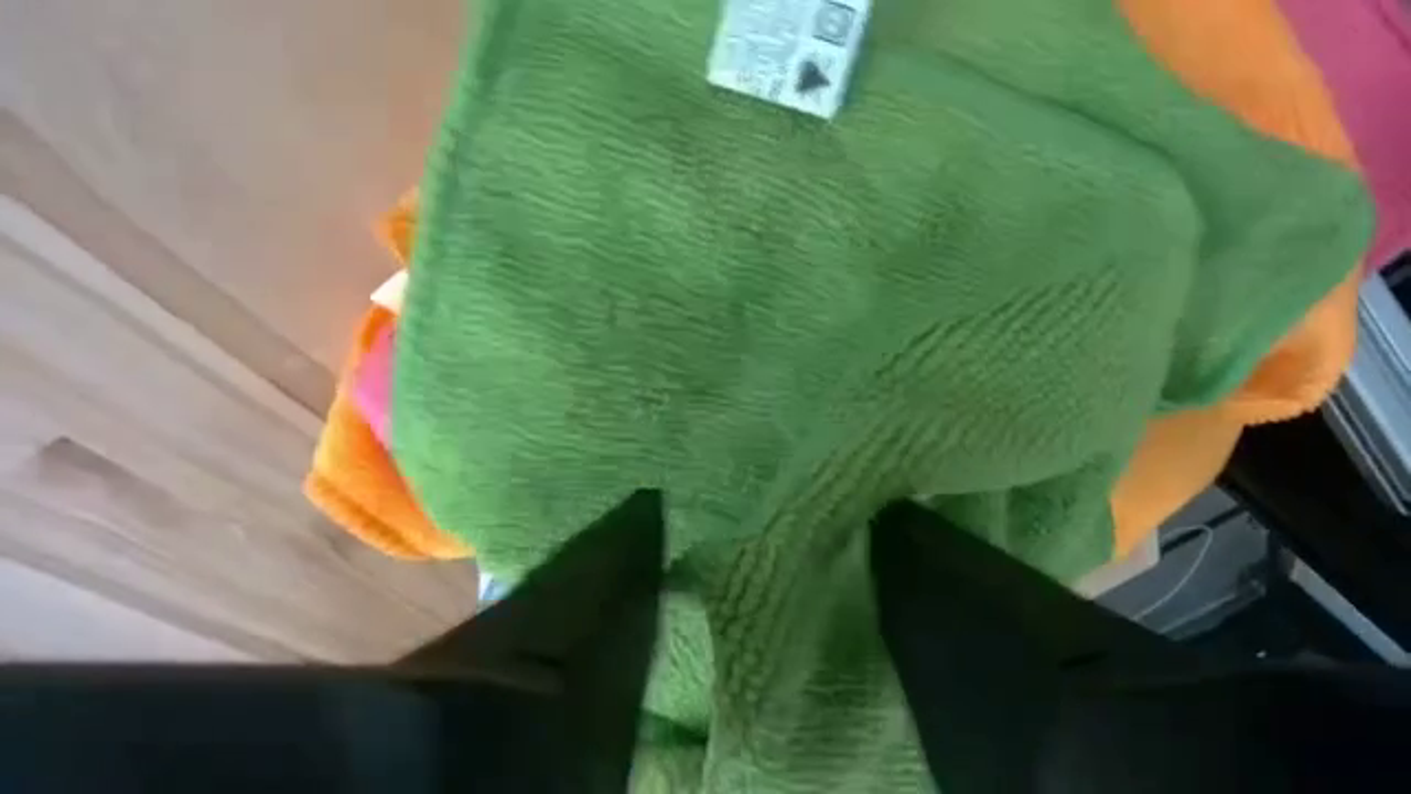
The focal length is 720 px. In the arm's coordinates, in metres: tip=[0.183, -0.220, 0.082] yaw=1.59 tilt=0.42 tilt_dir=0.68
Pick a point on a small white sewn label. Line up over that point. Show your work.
Small white sewn label: pixel (785, 47)
Going straight down, the gripper lands at: (775, 527)
Gap right in the image: about 0.015 m
Gap up in the image: about 0.057 m
Image right, in the arm's axes = (cos(yaw), sin(yaw)) = (cos(1.59), sin(1.59)) = (-0.019, 1.000)
Image up, in the arm's axes = (-sin(yaw), cos(yaw)) = (-1.000, -0.019)
Move = gap right * image right + gap up * image up = 0.015 * (-0.019, 1.000) + 0.057 * (-1.000, -0.019) = (-0.057, 0.014) m
Target = tip + move = (0.183, -0.220) + (-0.057, 0.014) = (0.126, -0.206) m
Length of the move = sqrt((-0.057)^2 + 0.014^2) = 0.059 m
Lined up to begin with (within 0.02 m)? 0.059 >= 0.02, so no
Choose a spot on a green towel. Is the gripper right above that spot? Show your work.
Green towel: pixel (777, 312)
Going straight down, the gripper lands at: (775, 527)
Gap right in the image: about 0.007 m
Gap up in the image: about 0.023 m
Image right, in the arm's axes = (cos(yaw), sin(yaw)) = (cos(1.59), sin(1.59)) = (-0.019, 1.000)
Image up, in the arm's axes = (-sin(yaw), cos(yaw)) = (-1.000, -0.019)
Move = gap right * image right + gap up * image up = 0.007 * (-0.019, 1.000) + 0.023 * (-1.000, -0.019) = (-0.023, 0.007) m
Target = tip + move = (0.183, -0.220) + (-0.023, 0.007) = (0.160, -0.213) m
Length of the move = sqrt((-0.023)^2 + 0.007^2) = 0.024 m
Lined up (within 0.02 m)? 0.024 >= 0.02, so no
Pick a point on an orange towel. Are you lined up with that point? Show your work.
Orange towel: pixel (1222, 43)
Going straight down, the gripper lands at: (775, 527)
Gap right in the image: about 0.101 m
Gap up in the image: about 0.053 m
Image right, in the arm's axes = (cos(yaw), sin(yaw)) = (cos(1.59), sin(1.59)) = (-0.019, 1.000)
Image up, in the arm's axes = (-sin(yaw), cos(yaw)) = (-1.000, -0.019)
Move = gap right * image right + gap up * image up = 0.101 * (-0.019, 1.000) + 0.053 * (-1.000, -0.019) = (-0.055, 0.100) m
Target = tip + move = (0.183, -0.220) + (-0.055, 0.100) = (0.128, -0.120) m
Length of the move = sqrt((-0.055)^2 + 0.100^2) = 0.114 m
Lined up (within 0.02 m)? 0.114 >= 0.02, so no
